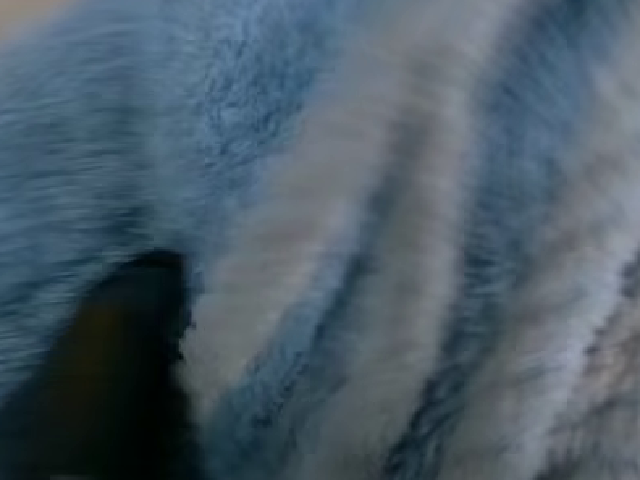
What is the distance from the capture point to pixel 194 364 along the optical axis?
0.07m

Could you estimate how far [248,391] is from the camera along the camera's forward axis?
2.61 inches

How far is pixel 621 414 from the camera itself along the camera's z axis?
0.197ft

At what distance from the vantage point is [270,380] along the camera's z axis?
66mm
